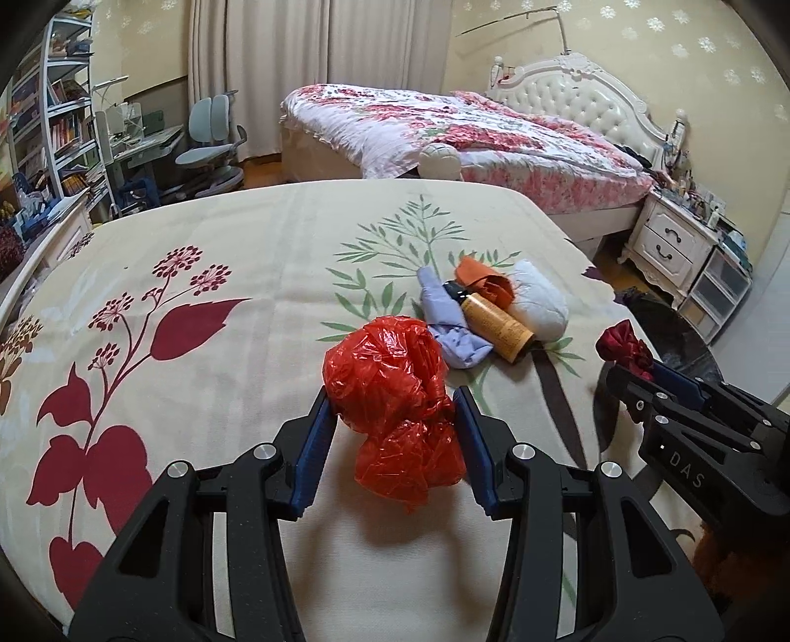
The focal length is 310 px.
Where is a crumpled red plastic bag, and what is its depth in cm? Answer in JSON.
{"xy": [390, 376], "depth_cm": 10.0}
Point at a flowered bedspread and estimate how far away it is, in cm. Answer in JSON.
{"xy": [247, 277], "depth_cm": 22.3}
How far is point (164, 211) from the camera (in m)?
0.325
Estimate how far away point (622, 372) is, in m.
0.135
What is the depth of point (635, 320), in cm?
23.5
